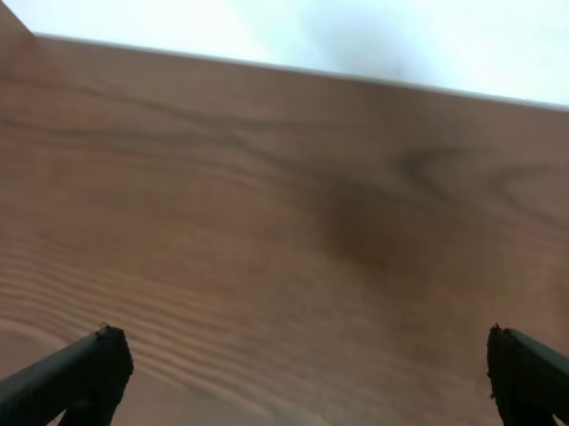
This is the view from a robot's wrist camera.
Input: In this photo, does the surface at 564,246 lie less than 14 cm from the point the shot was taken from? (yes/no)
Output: No
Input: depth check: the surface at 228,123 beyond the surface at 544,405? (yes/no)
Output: Yes
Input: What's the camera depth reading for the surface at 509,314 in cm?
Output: About 31.2 cm
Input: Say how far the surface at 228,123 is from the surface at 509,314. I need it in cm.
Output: About 33.1 cm
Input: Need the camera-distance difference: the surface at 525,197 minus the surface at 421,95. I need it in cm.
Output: About -5.8 cm
